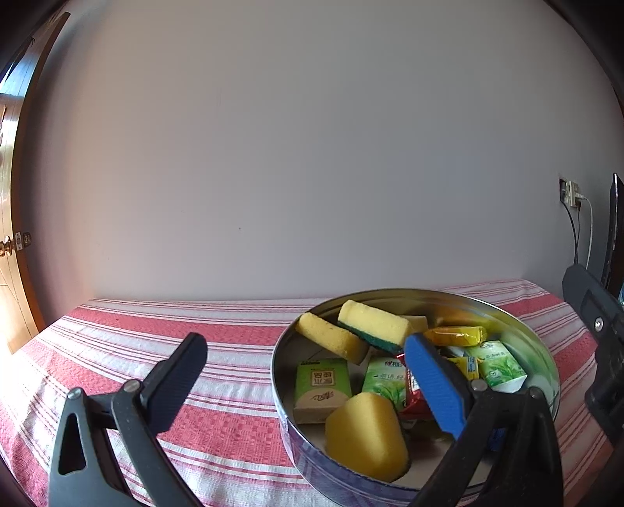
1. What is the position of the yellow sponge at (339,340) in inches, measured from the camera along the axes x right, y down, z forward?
1.1, 2.4, 7.4
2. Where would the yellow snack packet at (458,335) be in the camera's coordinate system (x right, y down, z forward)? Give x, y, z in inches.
6.4, 2.9, 8.2
